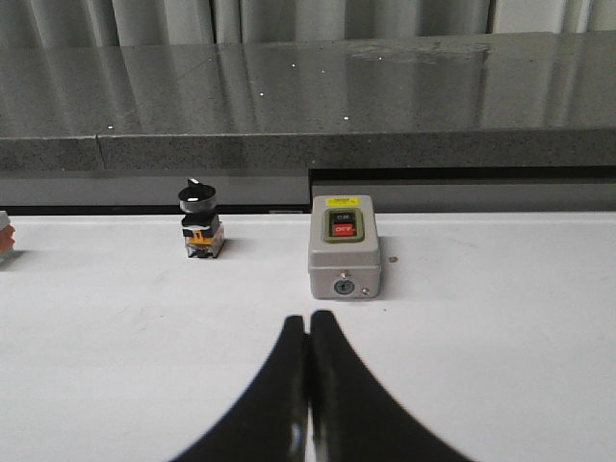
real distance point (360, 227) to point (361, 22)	78.5 centimeters.
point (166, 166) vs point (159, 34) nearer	Point (166, 166).
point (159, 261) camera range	46.1 centimeters.
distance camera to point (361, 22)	104.5 centimeters.
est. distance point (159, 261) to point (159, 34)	80.2 centimeters.
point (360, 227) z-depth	39.9 centimeters.
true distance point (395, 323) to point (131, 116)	39.4 centimeters.
